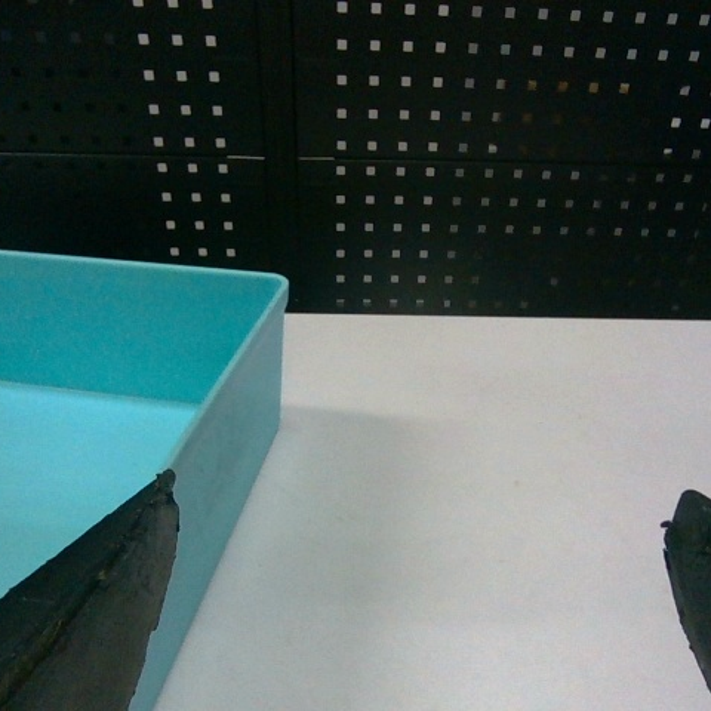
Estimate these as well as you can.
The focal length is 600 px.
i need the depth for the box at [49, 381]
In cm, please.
I'd say 41.5 centimeters.
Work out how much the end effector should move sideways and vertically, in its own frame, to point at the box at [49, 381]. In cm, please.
Go 23.7 centimeters left and 14.6 centimeters down.
